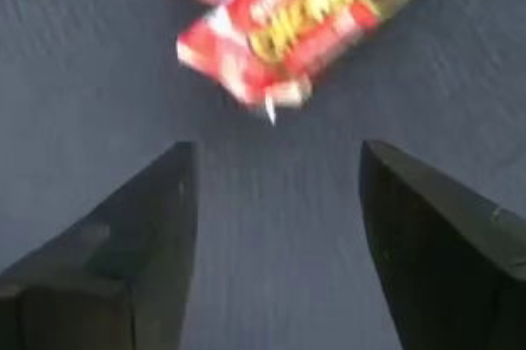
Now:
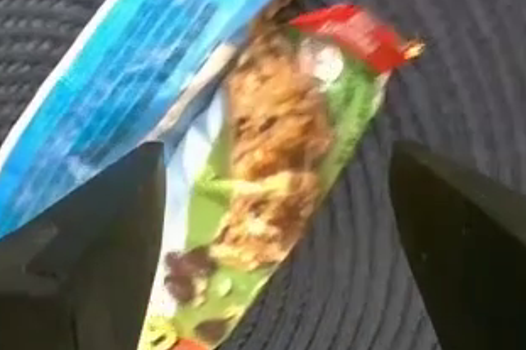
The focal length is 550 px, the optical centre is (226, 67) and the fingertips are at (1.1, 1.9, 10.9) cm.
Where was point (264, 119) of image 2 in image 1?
out of view
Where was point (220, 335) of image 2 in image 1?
[392, 2]
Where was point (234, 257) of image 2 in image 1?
out of view
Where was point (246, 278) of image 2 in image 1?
out of view
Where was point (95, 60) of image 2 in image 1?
out of view
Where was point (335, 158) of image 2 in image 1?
out of view
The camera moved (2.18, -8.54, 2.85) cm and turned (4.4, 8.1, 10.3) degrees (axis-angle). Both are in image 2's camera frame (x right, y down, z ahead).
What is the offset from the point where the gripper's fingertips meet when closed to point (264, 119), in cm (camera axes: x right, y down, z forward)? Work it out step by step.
Match in image 1: out of view, so can't triangulate
Depth ≈ 11.5 cm
Right of the camera = (x - centre x) · depth / focal length = (264 - 226) · 11.5 / 550 = 0.8 cm
Down from the camera = (y - centre y) · depth / focal length = (119 - 67) · 11.5 / 550 = 1.1 cm
Offset = (right, down, depth) - fingertips = (0.8, 1.1, 11.5) - (1.1, 1.9, 10.9) = (-0.3, -0.8, 0.6) cm
Would the fingertips close on that exact spot? maybe
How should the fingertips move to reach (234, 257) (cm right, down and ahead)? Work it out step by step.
Match in image 1: out of view, so can't triangulate
Depth ≈ 12.3 cm
Right of the camera = (x - centre x) · depth / focal length = (234 - 226) · 12.3 / 550 = 0.2 cm
Down from the camera = (y - centre y) · depth / focal length = (257 - 67) · 12.3 / 550 = 4.2 cm
Offset = (right, down, depth) - fingertips = (0.2, 4.2, 12.3) - (1.1, 1.9, 10.9) = (-0.9, 2.3, 1.4) cm
Would the fingertips close on that exact spot? no
